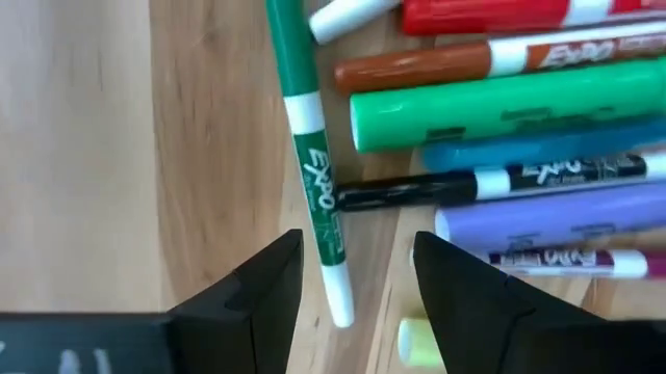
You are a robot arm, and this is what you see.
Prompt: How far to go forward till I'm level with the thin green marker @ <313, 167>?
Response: Estimated 0.7 cm.

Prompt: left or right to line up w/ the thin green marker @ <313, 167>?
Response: Left, no doubt.

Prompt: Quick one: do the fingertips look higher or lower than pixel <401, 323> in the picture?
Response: The fingertips are higher in the picture.

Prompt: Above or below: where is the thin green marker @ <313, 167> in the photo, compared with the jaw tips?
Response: In the photo, the thin green marker @ <313, 167> is above the jaw tips.

